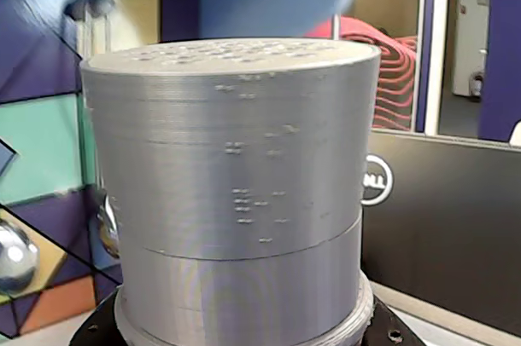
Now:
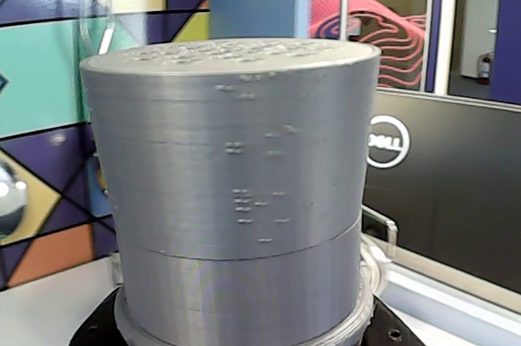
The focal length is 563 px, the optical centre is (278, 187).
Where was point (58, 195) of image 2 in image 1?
[64, 252]
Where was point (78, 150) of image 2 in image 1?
[82, 211]
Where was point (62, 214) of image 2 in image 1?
[68, 268]
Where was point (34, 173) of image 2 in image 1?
[43, 234]
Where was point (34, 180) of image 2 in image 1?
[43, 239]
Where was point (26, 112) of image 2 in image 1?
[36, 179]
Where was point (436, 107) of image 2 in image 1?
[420, 147]
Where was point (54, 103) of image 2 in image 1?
[60, 170]
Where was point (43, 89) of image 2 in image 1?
[51, 159]
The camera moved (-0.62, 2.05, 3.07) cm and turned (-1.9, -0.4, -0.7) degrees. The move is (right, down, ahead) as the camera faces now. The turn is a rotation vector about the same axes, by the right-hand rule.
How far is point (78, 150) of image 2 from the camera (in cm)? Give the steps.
In image 1: (82, 211)
Lens distortion: small
Without the rotation = (82, 211) rotated by (1.9, 0.4, 0.7) degrees = (86, 190)
Shift in y = 190 − 150 = 40 px
Pixels from centre = 190 − 187 = 3 px
Depth = (focal length × move down − pixels from centre × move ahead) ÷ shift = (563 × 2.05 − 3 × 3.07) ÷ 40 = (1154.15 − 9.21) ÷ 40 = 1144.94 ÷ 40 = 28.6 cm
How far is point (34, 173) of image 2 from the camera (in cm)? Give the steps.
In image 1: (43, 234)
Lens distortion: too large to triangulate
Depth ≈ 26.7 cm
